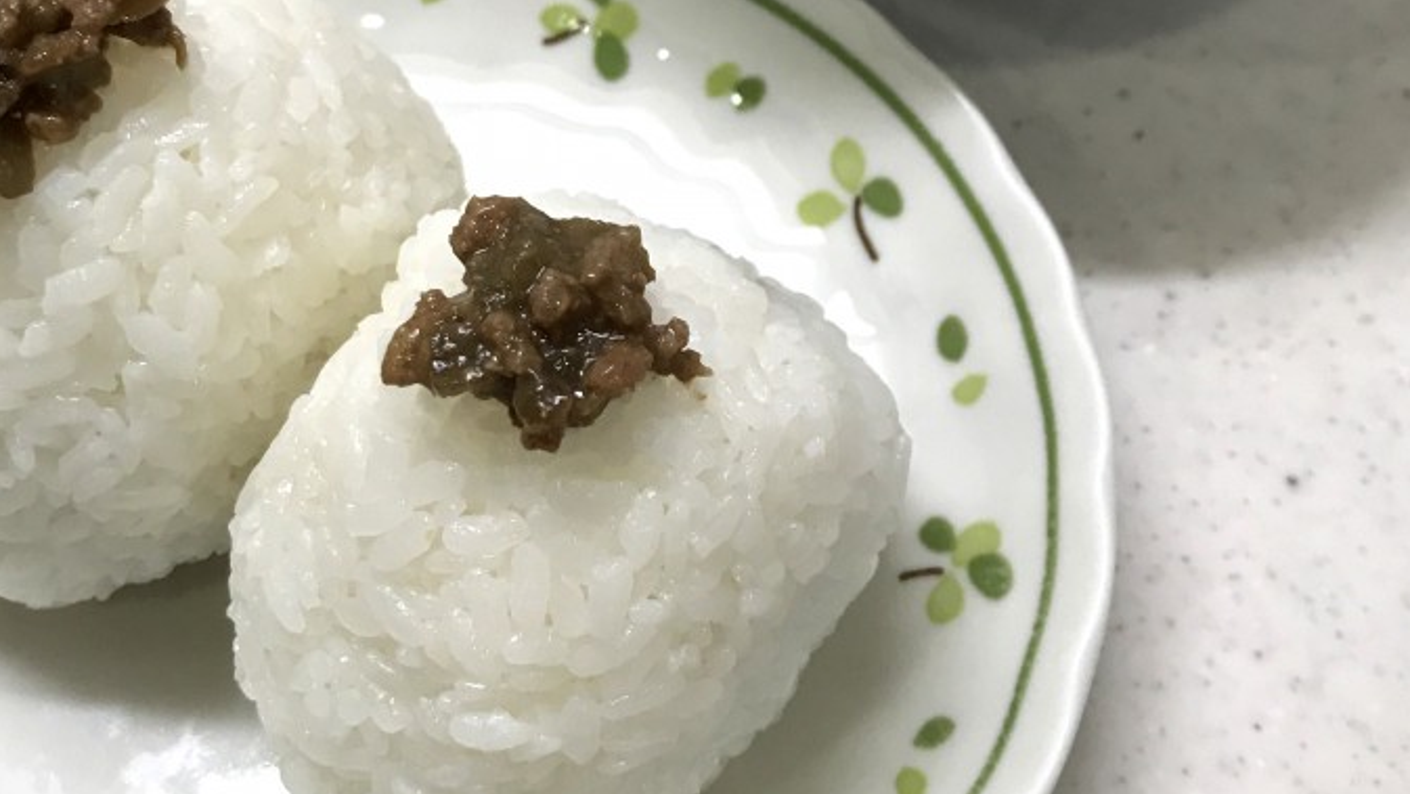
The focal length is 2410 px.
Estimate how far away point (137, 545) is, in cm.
25.5
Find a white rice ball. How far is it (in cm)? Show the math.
Pixel: (554, 581)
Endpoints: (271, 740), (883, 386)
Apparent span = sqrt((883 - 271)^2 + (740 - 386)^2) = 707 px
Real span ≈ 6.8 cm
Distance from the camera = focal length * real span / apparent span = 2410 * 6.8 / 707 = 23.2 cm
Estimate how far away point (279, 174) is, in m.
0.250
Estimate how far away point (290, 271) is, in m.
0.252
